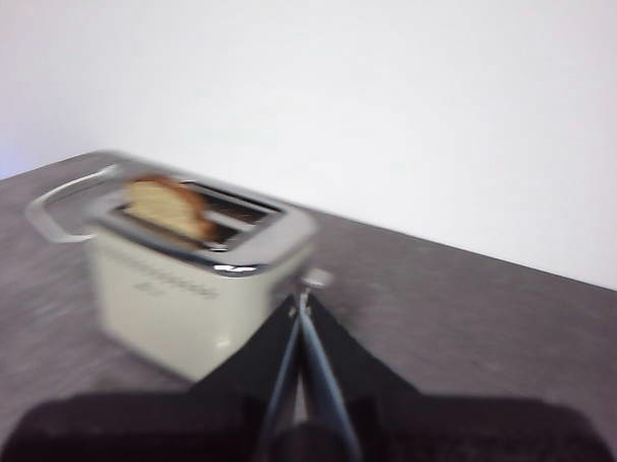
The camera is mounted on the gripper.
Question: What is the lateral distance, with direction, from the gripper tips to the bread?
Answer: 14.3 cm to the left

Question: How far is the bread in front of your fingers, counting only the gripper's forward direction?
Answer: 34.0 cm

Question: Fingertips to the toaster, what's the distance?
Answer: 36.3 cm

